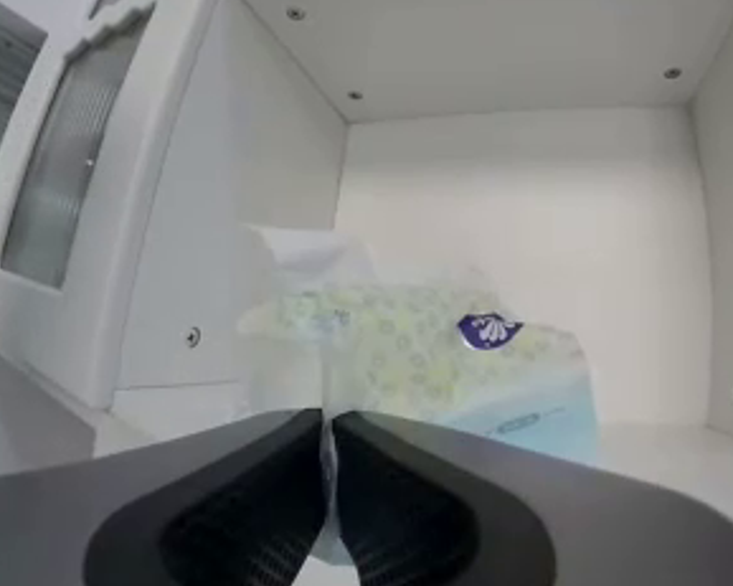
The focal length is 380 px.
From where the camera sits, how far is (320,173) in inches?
15.48

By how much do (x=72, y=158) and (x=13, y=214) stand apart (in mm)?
122

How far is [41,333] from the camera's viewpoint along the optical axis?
21.7 cm

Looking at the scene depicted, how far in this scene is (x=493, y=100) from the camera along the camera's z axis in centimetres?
35.6

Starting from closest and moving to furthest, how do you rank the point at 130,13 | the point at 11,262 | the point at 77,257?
the point at 77,257, the point at 130,13, the point at 11,262

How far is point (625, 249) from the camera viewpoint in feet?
1.07

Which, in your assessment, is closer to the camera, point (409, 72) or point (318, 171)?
point (409, 72)

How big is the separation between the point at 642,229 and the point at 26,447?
70.4 centimetres

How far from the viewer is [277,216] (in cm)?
33.3

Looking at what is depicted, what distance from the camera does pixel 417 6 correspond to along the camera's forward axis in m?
0.24

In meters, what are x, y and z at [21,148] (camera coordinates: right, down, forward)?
(-0.373, -0.138, 0.299)

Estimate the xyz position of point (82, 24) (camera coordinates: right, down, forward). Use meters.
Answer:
(-0.319, -0.286, 0.290)

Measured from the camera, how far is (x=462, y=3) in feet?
0.77

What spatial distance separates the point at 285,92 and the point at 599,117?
0.32m

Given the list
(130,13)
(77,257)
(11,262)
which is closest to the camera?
(77,257)

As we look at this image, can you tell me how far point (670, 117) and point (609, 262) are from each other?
167 mm

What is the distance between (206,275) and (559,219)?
0.32m

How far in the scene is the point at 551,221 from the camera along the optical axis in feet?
1.16

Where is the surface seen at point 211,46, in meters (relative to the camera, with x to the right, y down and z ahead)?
(-0.112, -0.175, 0.225)

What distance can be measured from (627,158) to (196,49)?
1.309ft

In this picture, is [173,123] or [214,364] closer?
[173,123]

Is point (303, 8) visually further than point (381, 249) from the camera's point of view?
No

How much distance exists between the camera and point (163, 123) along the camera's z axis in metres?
0.20
